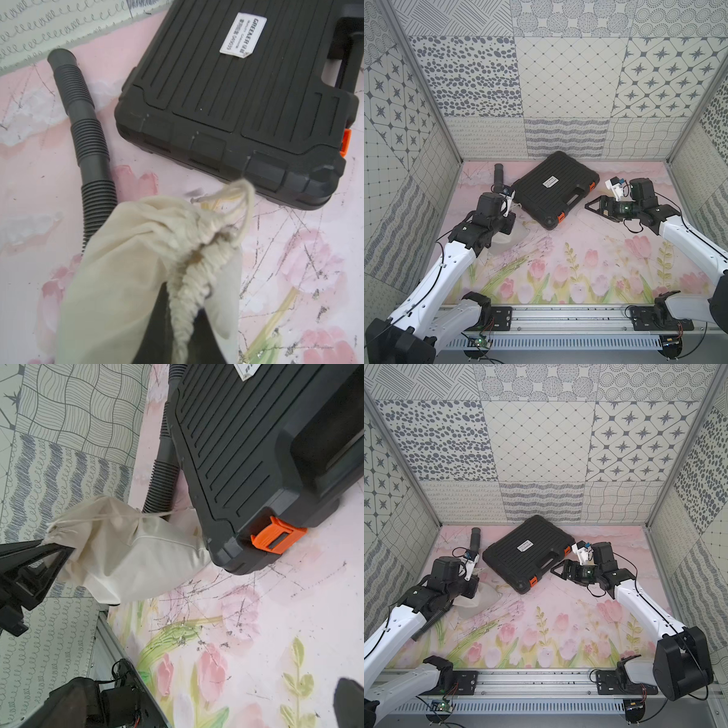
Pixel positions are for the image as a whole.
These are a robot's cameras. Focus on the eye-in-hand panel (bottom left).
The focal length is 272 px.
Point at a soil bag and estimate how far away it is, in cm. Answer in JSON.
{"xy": [133, 552], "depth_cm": 36.8}
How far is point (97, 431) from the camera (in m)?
0.684
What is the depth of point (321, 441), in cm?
24.1
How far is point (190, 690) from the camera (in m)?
0.418
